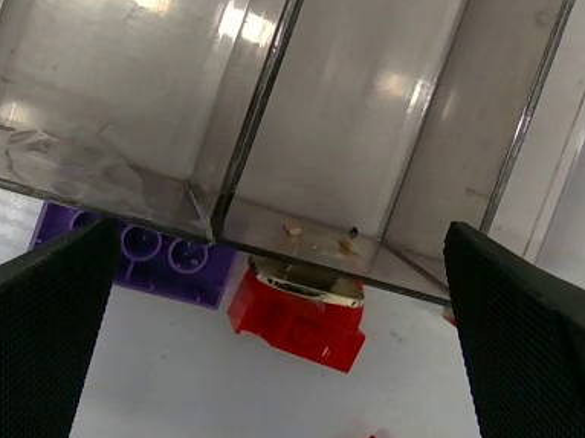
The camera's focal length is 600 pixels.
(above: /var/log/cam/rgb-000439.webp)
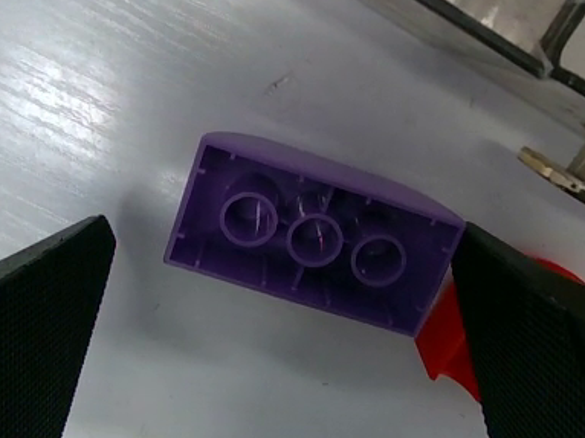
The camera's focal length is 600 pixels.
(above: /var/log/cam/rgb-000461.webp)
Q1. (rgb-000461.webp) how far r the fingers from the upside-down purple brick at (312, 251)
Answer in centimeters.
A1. Estimated at 1.3 cm.

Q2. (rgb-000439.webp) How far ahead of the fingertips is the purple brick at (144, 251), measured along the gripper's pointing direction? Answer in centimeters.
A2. That'd be 1.9 cm.

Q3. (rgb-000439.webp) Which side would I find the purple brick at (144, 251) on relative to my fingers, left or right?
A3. Going by the photo, left.

